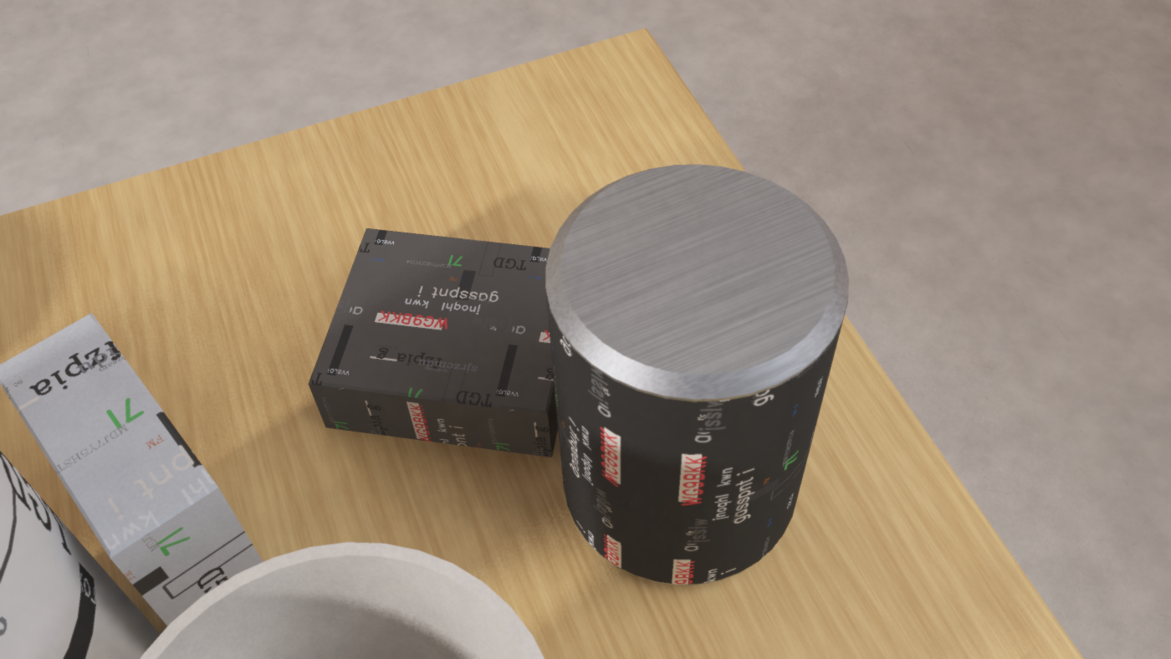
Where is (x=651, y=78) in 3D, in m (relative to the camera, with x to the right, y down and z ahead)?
(0.028, -0.106, 0.478)

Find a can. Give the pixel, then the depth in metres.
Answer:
(690,365), 0.257 metres

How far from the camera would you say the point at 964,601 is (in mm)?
337

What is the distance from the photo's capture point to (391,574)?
0.245m

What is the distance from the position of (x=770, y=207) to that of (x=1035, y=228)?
4.380 ft

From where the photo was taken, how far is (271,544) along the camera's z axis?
0.354 meters

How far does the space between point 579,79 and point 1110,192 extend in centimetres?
127.3

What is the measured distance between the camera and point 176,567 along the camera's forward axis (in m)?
0.275

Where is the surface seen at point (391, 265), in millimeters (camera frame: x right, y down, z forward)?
(-66, -22, 384)

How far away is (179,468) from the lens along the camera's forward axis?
26.9 cm

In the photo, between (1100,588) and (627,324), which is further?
(1100,588)

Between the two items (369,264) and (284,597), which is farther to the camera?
(369,264)

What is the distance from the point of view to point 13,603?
0.768 feet

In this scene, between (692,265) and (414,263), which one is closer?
(692,265)

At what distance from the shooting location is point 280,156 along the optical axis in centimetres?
45.6

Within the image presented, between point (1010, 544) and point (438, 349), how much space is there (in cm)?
103.2

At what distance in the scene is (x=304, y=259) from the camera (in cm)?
42.3

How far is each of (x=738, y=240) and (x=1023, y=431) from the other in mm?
1147
